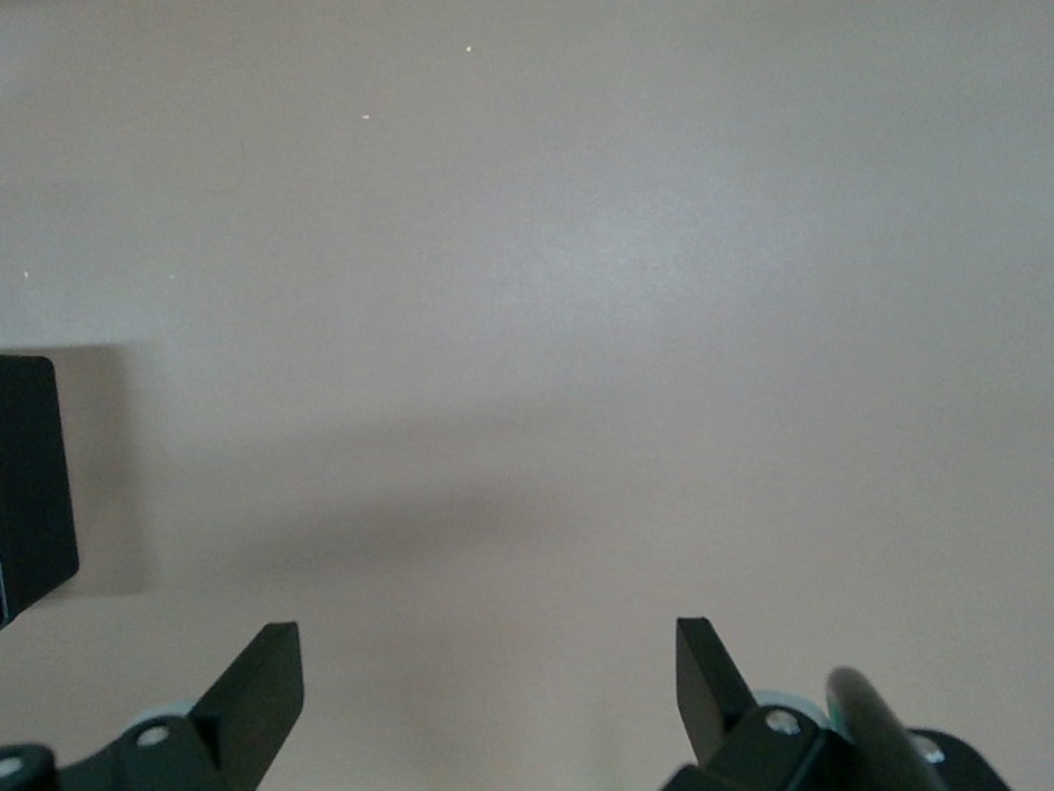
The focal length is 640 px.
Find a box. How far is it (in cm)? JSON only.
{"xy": [35, 478], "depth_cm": 57.3}
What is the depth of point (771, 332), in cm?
61.3
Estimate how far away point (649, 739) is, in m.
0.662
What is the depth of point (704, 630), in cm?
14.7
